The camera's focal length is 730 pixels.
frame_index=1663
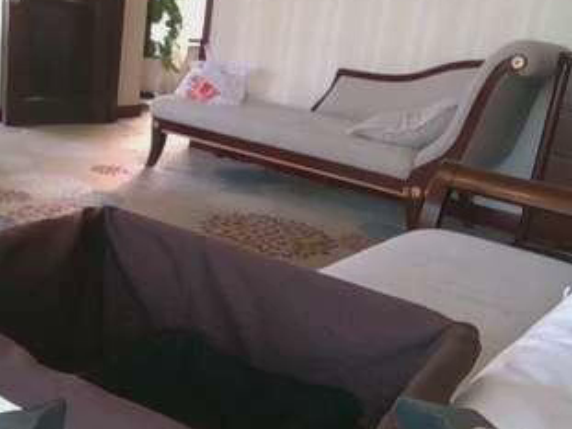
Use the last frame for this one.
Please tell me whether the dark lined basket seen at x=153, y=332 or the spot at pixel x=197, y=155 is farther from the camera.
The spot at pixel x=197, y=155
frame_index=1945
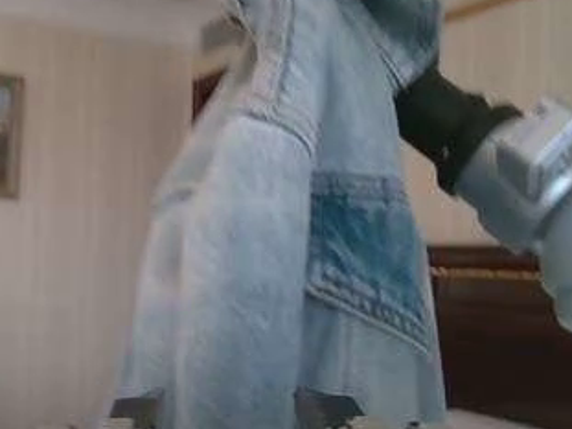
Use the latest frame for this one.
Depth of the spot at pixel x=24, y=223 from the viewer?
11.1 ft
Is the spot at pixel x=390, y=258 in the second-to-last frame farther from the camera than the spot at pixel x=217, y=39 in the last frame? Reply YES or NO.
NO
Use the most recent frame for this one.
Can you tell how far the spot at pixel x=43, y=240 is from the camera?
11.3 ft
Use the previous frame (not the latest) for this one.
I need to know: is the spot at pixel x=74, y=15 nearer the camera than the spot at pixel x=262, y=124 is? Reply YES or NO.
NO
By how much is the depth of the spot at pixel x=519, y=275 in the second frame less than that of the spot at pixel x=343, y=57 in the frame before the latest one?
5.5 ft
